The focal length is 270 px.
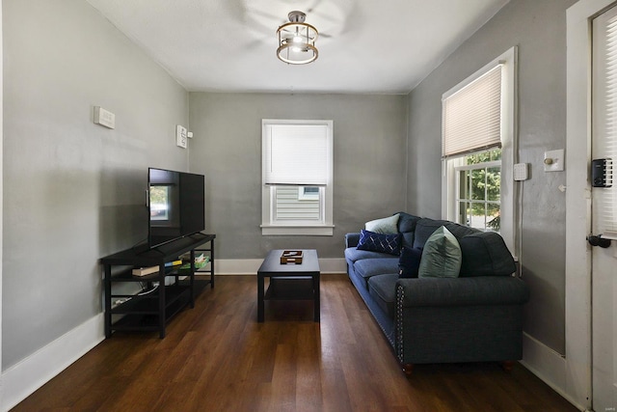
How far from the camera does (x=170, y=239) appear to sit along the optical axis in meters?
2.73

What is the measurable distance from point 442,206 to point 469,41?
1.68m

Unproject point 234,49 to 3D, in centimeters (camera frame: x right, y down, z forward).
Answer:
(-79, -167, 286)

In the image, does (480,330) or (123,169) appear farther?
(123,169)

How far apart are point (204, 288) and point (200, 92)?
2.86 metres

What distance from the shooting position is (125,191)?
104 inches

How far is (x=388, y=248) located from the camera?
329 centimetres

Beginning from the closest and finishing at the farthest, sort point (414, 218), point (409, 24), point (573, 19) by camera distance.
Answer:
point (573, 19) → point (409, 24) → point (414, 218)

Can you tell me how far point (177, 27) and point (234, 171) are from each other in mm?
1979

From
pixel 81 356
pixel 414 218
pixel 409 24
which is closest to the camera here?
pixel 81 356

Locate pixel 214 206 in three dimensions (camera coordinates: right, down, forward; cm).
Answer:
(-144, 0, 410)

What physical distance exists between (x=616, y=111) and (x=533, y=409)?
1.71m

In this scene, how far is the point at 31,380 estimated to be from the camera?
168 centimetres

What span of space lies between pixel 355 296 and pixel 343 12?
9.50ft

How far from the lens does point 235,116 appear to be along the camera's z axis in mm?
4086

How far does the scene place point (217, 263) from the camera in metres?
4.09

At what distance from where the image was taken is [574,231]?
159cm

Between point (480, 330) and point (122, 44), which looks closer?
point (480, 330)

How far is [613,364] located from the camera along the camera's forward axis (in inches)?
56.7

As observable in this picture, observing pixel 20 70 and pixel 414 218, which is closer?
pixel 20 70

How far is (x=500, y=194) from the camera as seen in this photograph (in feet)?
7.18

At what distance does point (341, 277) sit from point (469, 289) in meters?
2.38

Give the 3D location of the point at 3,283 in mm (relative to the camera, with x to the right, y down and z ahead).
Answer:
(-1739, 440, 1529)
